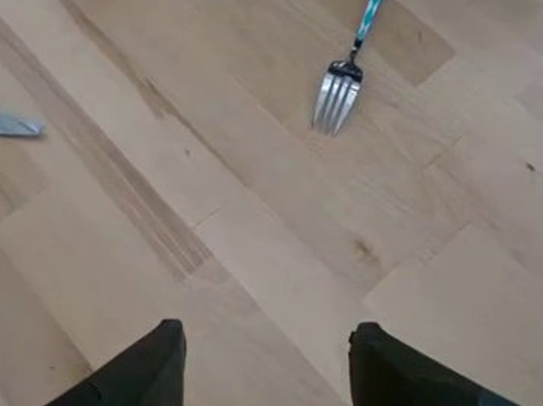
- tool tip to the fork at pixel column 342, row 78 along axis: 24.5 centimetres.
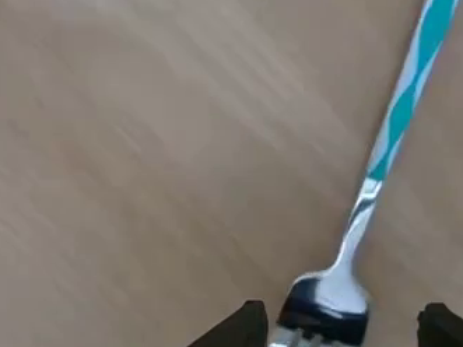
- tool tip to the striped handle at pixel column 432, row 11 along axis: 3.8 centimetres.
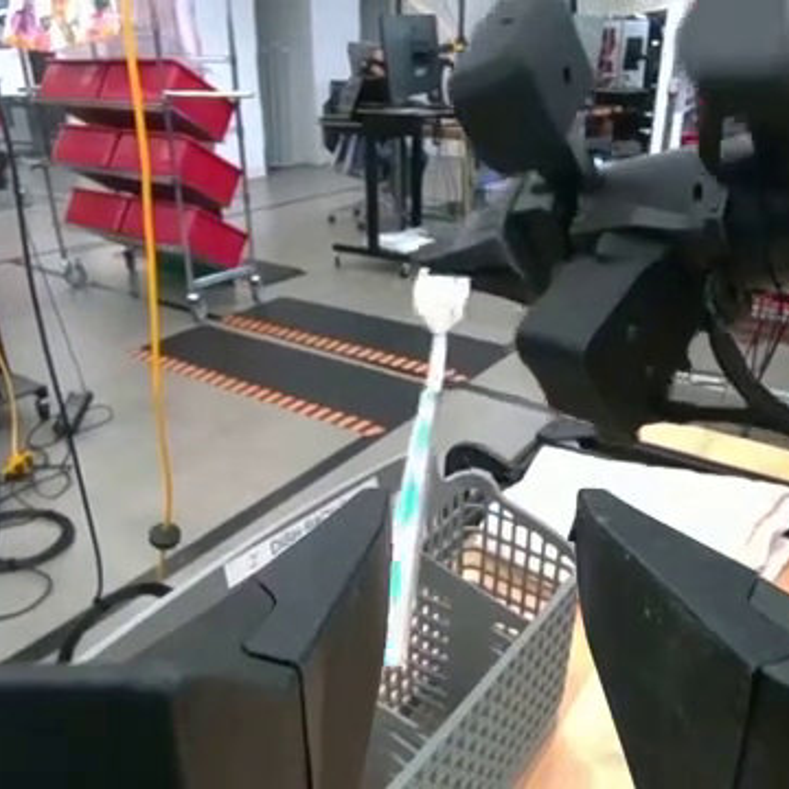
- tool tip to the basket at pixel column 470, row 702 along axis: 17.4 centimetres.
